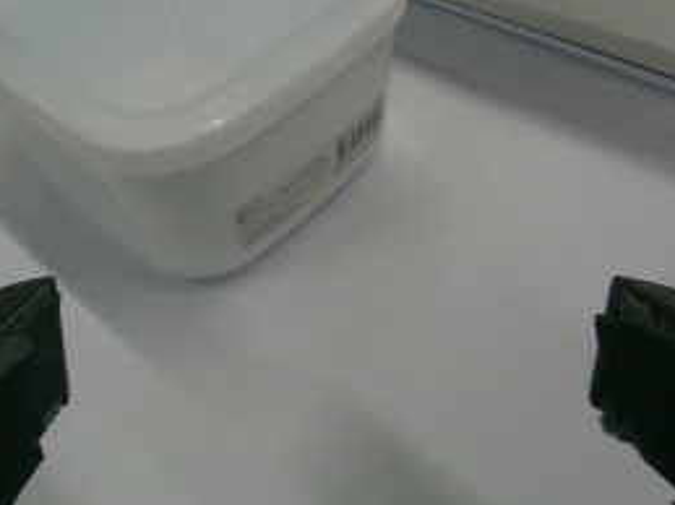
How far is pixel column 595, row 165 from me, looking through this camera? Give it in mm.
Approx. 209 mm.
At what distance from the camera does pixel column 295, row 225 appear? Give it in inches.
Approx. 7.6 in.
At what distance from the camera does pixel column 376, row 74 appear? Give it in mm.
Approx. 178 mm.
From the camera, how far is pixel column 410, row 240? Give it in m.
Approx. 0.193 m.
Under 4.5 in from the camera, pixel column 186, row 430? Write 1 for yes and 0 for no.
0
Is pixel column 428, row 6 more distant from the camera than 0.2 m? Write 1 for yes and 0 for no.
1
